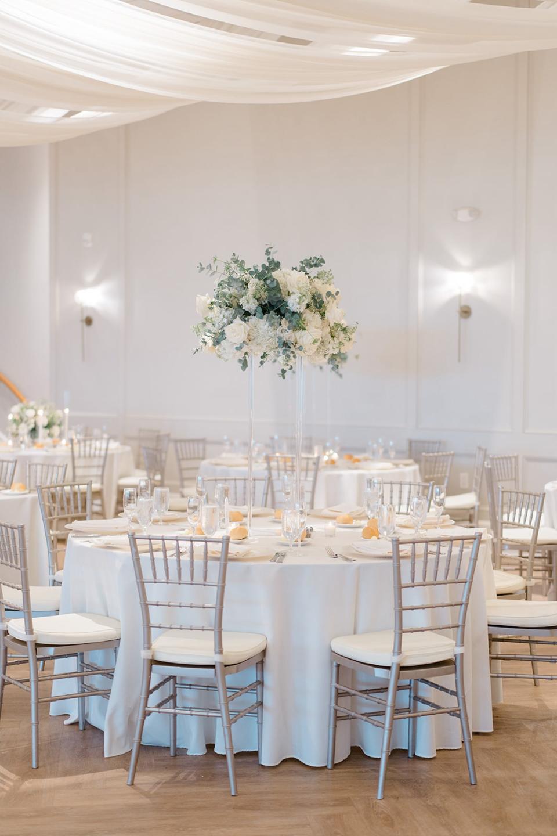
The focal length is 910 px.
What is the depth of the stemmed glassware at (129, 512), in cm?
424.6
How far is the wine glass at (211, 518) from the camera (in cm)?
392.8
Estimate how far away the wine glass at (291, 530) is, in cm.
394.1
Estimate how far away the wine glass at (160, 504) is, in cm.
435.9
